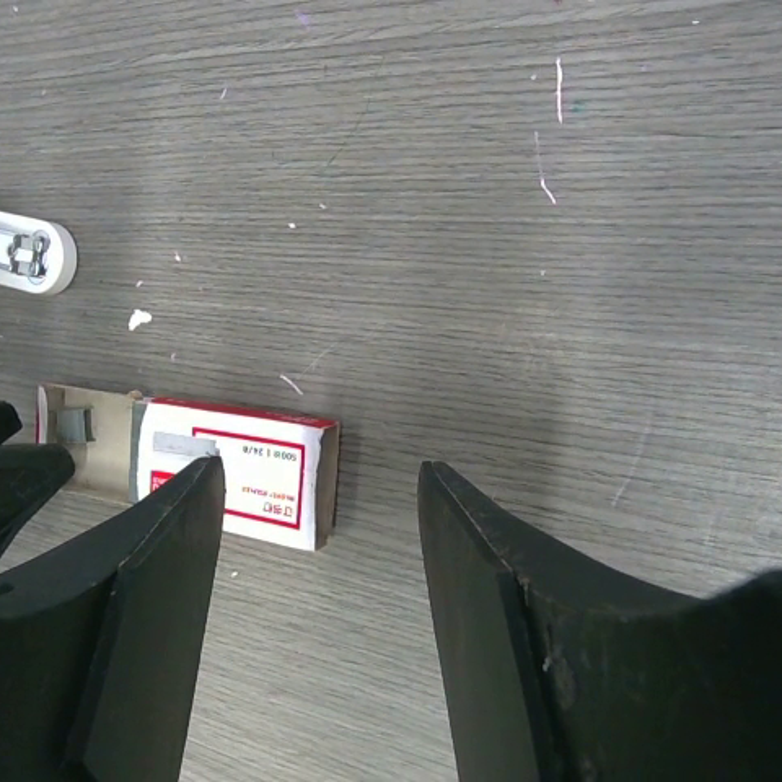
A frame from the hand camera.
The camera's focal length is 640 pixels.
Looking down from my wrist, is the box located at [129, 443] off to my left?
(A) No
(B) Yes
B

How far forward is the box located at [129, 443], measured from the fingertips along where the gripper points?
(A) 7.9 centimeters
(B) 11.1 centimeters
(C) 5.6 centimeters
C

